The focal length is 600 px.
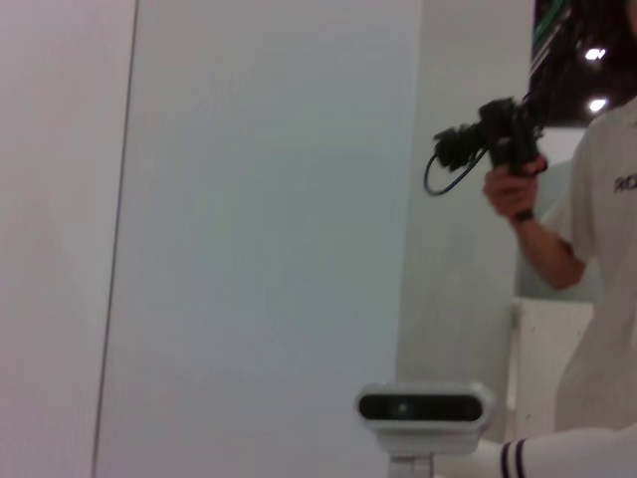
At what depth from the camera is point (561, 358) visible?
179.6 cm

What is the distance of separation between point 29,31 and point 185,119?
0.255 m

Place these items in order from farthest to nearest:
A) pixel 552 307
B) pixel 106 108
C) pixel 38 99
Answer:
pixel 552 307 → pixel 106 108 → pixel 38 99

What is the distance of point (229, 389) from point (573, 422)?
618 millimetres

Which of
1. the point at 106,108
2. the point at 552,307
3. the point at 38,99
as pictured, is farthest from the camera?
the point at 552,307

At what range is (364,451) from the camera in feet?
2.528

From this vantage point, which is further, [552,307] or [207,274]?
[552,307]

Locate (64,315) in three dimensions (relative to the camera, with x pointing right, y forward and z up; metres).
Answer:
(-0.290, 0.715, -0.086)

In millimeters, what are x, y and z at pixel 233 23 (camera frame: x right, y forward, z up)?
(-109, 844, 302)

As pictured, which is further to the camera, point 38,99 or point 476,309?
point 476,309

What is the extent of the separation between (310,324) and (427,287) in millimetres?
1097

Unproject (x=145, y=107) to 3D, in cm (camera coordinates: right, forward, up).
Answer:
(-23.0, 84.3, 18.6)

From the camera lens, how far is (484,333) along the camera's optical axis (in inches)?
71.51

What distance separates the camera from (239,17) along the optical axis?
33.23 inches

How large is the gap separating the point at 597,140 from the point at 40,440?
1.054 m

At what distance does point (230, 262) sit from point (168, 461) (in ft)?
0.887

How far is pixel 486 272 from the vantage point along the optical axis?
1.818 meters

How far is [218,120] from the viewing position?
0.832 metres

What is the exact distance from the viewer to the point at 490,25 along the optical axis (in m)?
1.799

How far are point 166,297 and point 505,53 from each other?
1.389m

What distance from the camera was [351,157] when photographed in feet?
2.645

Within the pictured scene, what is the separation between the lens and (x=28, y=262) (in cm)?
63.7

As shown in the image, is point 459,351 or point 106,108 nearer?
point 106,108
